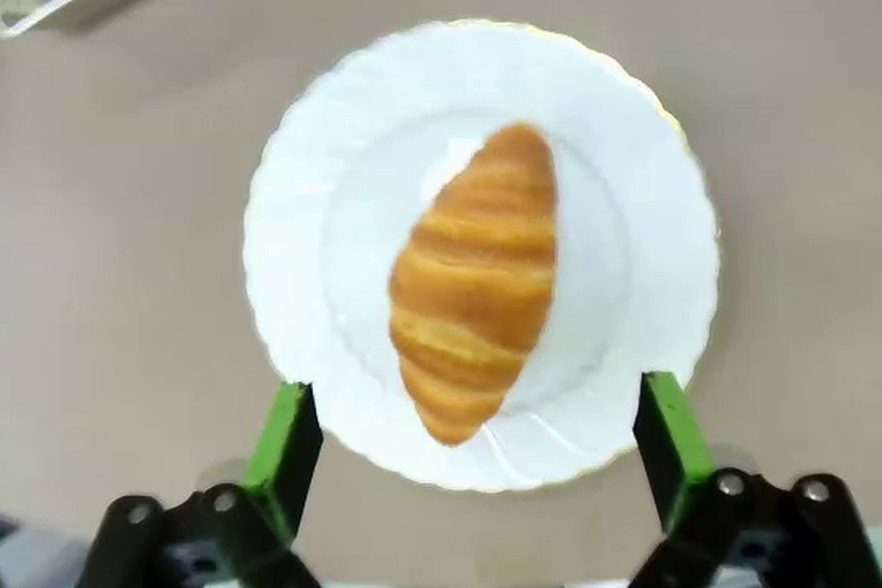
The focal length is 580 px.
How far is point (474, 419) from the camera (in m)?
0.247
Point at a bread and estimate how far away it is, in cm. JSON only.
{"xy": [474, 268], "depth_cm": 22.2}
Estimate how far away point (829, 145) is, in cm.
22.1
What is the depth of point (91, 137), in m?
0.312
